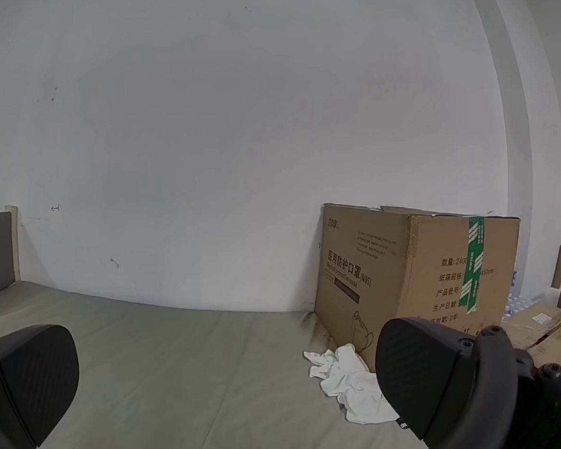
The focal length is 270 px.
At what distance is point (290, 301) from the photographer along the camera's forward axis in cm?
122.3

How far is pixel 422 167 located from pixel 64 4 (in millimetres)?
2169

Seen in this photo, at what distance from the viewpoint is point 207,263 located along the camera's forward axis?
3.699ft

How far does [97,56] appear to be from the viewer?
905mm

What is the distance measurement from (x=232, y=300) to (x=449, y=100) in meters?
1.585

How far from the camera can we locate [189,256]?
3.638ft

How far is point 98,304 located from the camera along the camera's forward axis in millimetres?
950

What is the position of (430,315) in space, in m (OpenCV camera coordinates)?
(0.412, 0.251, 0.650)

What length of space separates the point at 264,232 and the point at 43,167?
1.111m

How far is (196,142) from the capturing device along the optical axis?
1.060m

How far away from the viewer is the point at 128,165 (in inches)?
39.81

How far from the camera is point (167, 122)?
1.024m

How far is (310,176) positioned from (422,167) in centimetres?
62.6

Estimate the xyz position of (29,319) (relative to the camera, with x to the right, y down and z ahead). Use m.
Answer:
(-0.867, 0.388, 0.644)

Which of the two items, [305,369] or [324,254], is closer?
[305,369]

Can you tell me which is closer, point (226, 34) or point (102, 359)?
point (102, 359)

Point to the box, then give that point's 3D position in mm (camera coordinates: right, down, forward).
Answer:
[412, 268], at (327, 113, 621)

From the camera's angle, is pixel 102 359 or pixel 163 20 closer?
pixel 102 359
